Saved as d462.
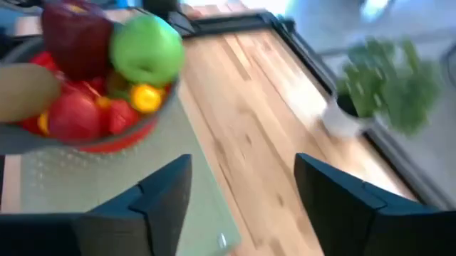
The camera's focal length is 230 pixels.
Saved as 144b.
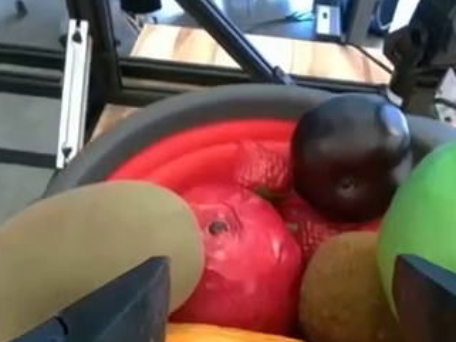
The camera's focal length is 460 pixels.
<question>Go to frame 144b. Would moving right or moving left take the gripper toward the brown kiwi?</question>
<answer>Right</answer>
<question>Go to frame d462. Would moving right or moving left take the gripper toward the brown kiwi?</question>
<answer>Left</answer>
